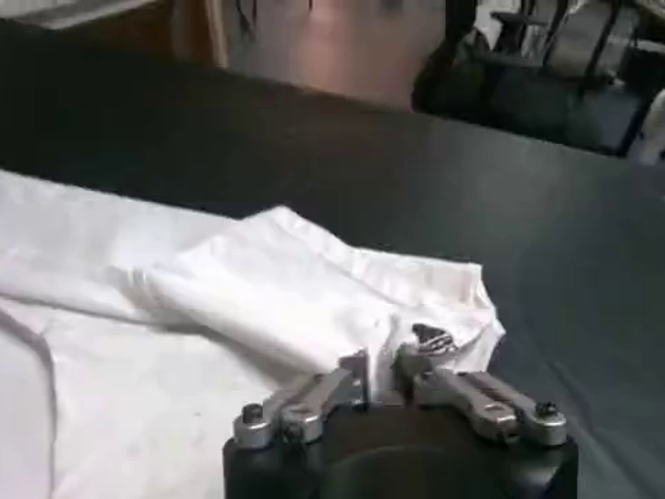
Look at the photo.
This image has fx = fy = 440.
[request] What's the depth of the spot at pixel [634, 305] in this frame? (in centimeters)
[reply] I'd say 31.8 cm.
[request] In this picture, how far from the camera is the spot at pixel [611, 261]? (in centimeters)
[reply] The depth is 35.6 cm.
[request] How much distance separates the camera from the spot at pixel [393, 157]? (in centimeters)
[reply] Approximately 45.9 cm.
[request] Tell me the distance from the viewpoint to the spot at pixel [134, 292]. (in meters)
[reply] Depth: 0.286 m.
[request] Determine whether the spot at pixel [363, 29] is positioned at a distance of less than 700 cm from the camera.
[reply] Yes
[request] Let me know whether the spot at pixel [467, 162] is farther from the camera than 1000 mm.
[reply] No
